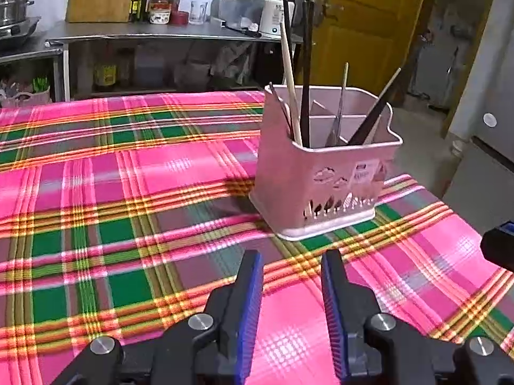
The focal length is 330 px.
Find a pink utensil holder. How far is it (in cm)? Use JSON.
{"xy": [305, 193], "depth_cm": 32.5}
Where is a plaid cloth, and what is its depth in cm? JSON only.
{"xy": [66, 224], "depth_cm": 28.4}
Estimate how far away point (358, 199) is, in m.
0.384
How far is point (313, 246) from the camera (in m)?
0.347
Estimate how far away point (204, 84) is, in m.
1.577
